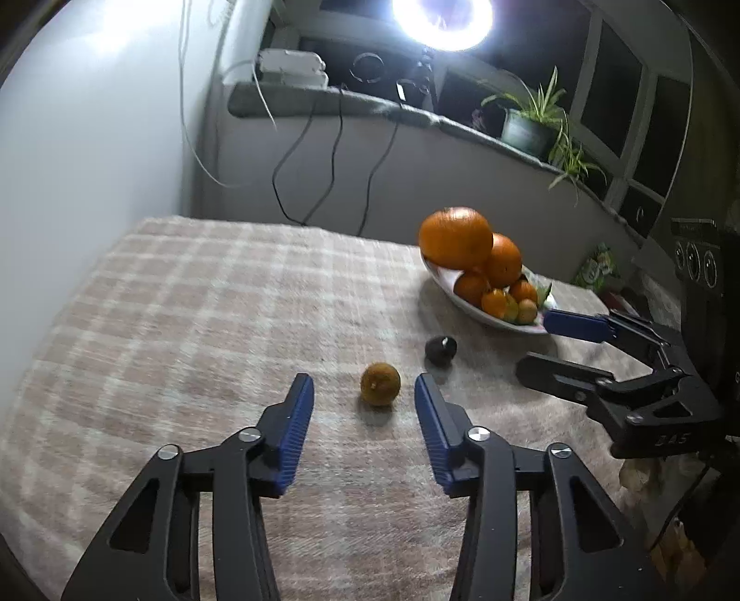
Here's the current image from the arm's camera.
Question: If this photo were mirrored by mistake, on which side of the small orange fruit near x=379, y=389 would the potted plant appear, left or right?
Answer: Left

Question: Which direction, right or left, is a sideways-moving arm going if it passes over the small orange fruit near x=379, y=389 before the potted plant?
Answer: Right

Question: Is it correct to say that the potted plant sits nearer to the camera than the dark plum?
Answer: No

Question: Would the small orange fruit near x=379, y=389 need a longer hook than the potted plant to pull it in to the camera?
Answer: No

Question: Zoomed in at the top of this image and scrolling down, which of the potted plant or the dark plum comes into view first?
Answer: The potted plant

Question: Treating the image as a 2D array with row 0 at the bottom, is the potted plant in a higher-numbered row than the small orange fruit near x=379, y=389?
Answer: Yes

